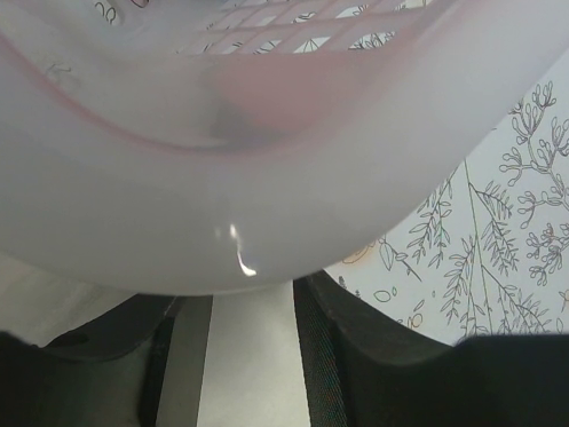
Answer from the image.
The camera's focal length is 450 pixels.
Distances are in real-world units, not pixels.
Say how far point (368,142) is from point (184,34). 109 mm
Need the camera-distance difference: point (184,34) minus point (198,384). 20 mm
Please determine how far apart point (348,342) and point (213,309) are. 91 mm
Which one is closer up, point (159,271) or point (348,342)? point (159,271)
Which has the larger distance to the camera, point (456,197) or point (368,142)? point (456,197)
